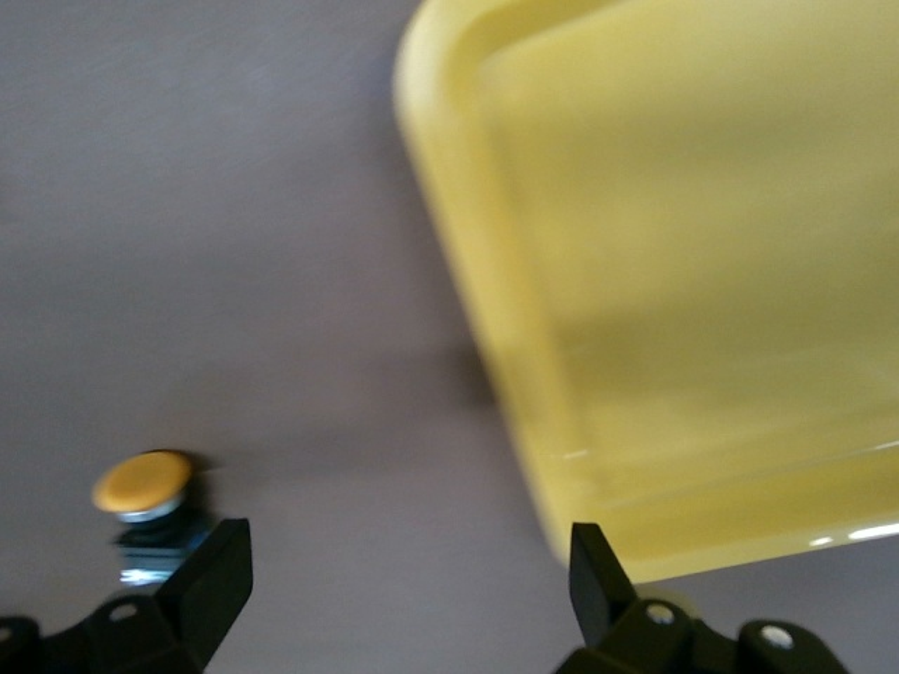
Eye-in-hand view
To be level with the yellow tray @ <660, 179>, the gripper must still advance 6 centimeters.
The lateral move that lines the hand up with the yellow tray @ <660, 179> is 9 centimeters to the right.
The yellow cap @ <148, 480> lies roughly 17 centimeters from the fingertips.
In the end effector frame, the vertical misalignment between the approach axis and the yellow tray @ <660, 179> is 12 centimeters up.
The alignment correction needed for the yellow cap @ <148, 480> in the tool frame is 14 centimeters to the left and 2 centimeters down.
